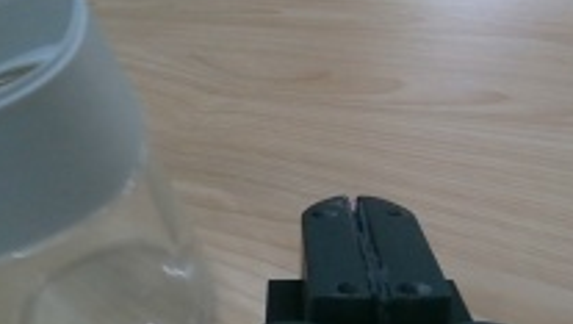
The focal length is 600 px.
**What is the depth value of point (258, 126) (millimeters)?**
Its depth is about 288 mm.

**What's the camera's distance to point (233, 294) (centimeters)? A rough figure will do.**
Somewhere near 21 cm.

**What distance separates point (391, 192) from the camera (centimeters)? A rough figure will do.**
The camera is 23 cm from point (391, 192).

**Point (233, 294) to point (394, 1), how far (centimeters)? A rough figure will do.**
I get 22 cm.

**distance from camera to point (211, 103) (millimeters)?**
Its depth is about 315 mm.

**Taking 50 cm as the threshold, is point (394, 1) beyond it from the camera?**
no

